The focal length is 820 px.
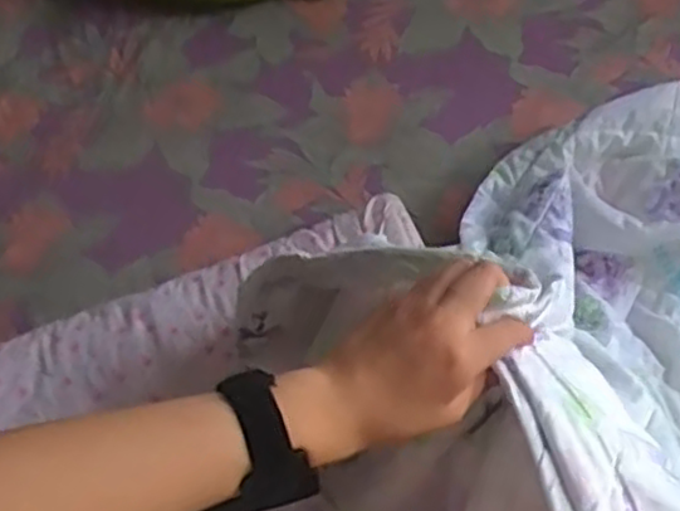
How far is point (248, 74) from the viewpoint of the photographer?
103.9 cm

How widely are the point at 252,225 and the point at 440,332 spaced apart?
0.562 metres

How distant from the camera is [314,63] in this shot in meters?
1.047

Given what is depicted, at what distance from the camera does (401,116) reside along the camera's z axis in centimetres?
99.0

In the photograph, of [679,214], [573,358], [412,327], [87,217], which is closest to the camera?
[412,327]

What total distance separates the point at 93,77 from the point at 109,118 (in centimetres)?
8.6

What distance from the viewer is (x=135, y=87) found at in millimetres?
1058

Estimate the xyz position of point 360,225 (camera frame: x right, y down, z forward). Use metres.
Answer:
(0.021, -0.029, 0.823)

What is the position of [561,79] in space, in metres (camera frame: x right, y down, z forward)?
(0.274, -0.217, 0.997)

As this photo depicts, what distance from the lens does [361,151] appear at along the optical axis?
0.969 metres

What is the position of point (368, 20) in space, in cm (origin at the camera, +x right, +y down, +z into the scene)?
(3.9, -30.1, 106.8)

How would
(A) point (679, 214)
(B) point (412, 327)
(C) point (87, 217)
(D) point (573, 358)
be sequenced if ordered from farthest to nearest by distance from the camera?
(C) point (87, 217) → (A) point (679, 214) → (D) point (573, 358) → (B) point (412, 327)

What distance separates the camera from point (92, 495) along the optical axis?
358 mm

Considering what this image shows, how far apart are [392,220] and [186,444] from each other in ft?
1.512

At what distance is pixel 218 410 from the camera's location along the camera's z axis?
402 mm

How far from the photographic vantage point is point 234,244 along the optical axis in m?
0.959

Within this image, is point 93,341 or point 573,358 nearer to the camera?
point 573,358

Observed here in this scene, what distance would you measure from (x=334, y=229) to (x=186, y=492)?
470mm

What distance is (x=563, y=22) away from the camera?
103.4cm

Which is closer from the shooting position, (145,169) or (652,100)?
(652,100)

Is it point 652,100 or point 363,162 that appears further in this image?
point 363,162

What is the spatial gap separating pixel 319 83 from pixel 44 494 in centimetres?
75.2

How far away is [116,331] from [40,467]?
18.48 inches
